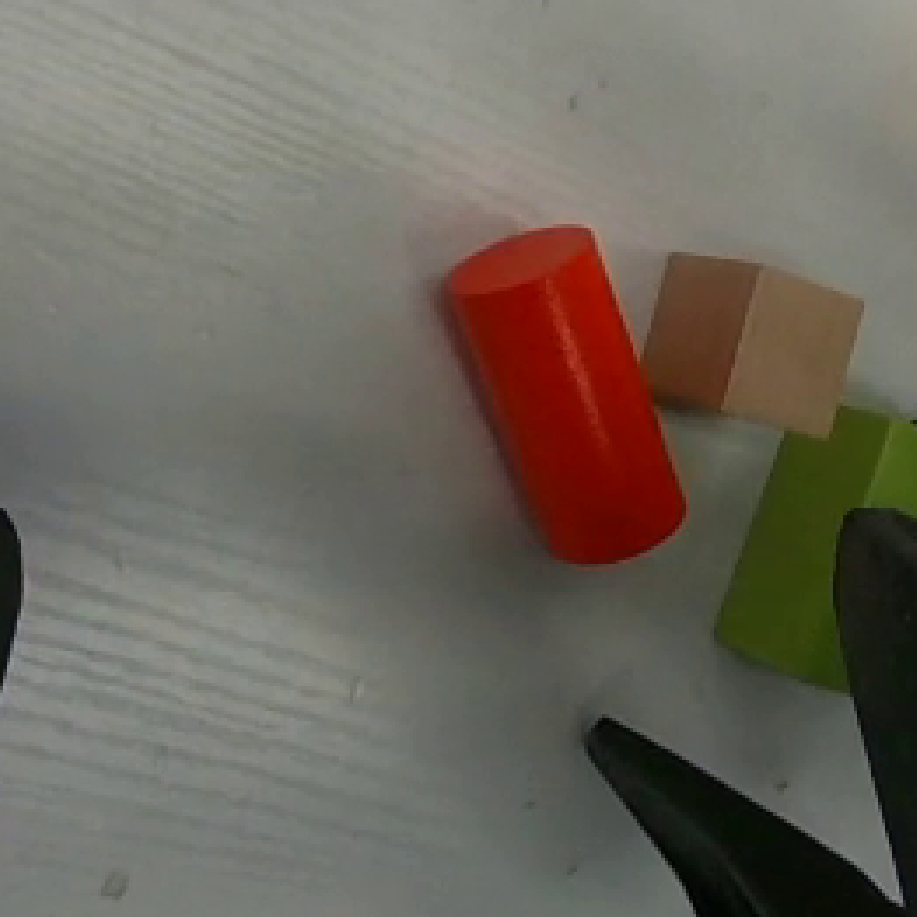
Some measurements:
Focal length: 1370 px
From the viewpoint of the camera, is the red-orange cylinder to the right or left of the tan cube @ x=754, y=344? left
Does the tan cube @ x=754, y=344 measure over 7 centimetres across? no
